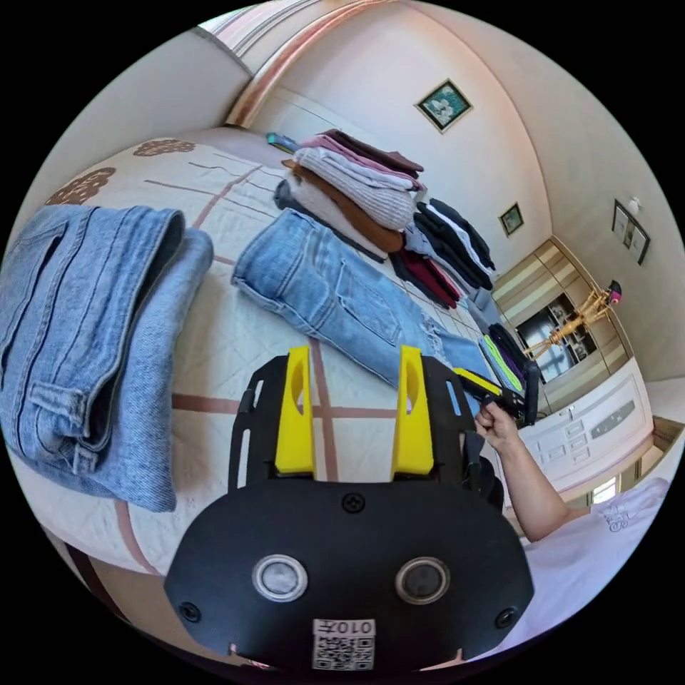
Query: Determine whether the point at (200, 335) is located at a distance greater than 10 centimeters from the camera.
A: No
B: Yes
Result: B
Query: From where this photo was taken, how far away is the point at (471, 193)?
A: 131.5 centimeters
B: 223.3 centimeters
C: 77.5 centimeters
Result: B
Query: hey which is further back, the point at (270, 190) or the point at (477, 224)
A: the point at (270, 190)
B: the point at (477, 224)
Result: B
Query: What's the distance from my viewpoint to the point at (180, 452)?
A: 13.5 centimeters
B: 22.8 centimeters
Result: A
Query: Depth of the point at (319, 379) from the viewer?
A: 28.0 centimeters
B: 56.4 centimeters
Result: A
Query: distance camera the point at (327, 245)
A: 200.0 centimeters
B: 39.6 centimeters
C: 68.0 centimeters
D: 116.6 centimeters
Result: B
Query: If I drew a straight line from the point at (270, 190) to the point at (471, 193), how long would it be?
A: 193.9 centimeters
B: 346.6 centimeters
C: 619.6 centimeters
D: 108.5 centimeters
Result: B
